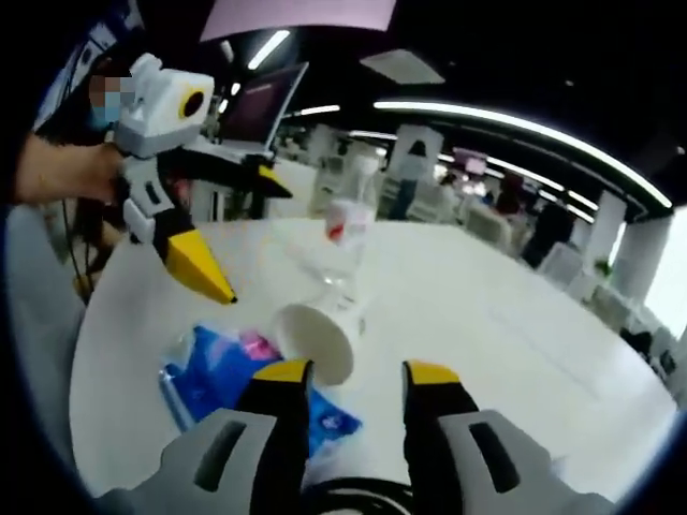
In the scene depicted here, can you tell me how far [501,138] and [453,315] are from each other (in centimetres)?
538.2

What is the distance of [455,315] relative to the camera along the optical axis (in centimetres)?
31.6

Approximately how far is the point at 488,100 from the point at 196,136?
4.347 meters

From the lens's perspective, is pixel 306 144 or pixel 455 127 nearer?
pixel 455 127

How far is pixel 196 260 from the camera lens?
0.099 m

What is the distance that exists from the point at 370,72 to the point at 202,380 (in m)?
4.649

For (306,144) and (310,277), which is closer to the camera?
(310,277)

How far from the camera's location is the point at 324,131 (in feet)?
16.063

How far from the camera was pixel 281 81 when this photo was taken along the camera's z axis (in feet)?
1.333

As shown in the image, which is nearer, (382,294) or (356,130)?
(382,294)

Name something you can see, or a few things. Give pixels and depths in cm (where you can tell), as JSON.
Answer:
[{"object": "clear water bottle", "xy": [344, 241]}, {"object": "blue snack packet", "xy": [232, 376], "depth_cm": 13.0}, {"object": "black coiled cable", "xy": [354, 496]}]

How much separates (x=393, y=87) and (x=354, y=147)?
6.333 ft

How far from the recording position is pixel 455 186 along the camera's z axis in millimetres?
3111

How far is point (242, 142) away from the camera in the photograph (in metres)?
0.486

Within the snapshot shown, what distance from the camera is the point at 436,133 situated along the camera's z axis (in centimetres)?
462.0

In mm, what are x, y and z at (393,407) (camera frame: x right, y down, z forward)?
(34, 124, 163)

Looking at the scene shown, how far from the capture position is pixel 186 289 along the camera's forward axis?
22.1 centimetres

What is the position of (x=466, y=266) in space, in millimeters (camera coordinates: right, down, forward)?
(290, 12, 535)
